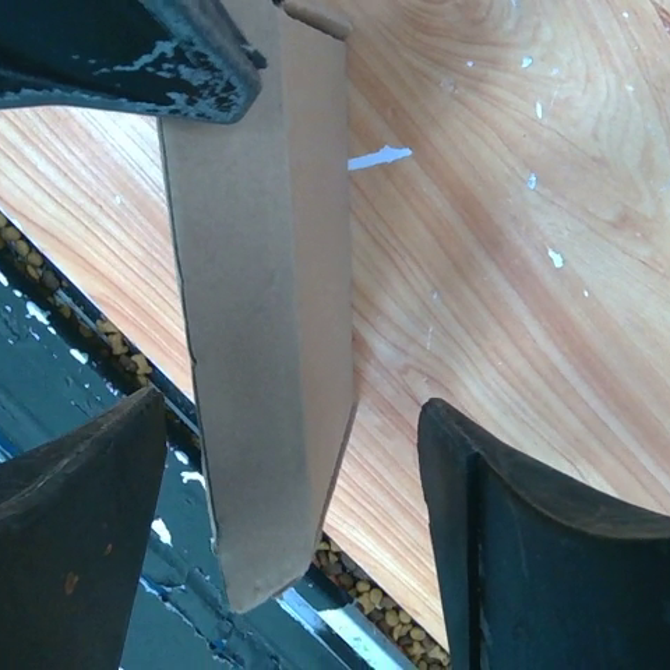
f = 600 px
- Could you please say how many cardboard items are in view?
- One
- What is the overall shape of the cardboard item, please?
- Long and rectangular
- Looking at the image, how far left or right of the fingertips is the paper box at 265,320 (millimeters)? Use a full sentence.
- The left-right offset of the paper box at 265,320 with respect to the end effector is 4 millimetres to the left.
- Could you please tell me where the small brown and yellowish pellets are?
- In the dark channel beside the wooden surface
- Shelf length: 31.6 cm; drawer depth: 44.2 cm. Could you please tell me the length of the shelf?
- The shelf is 31.6 cm long.
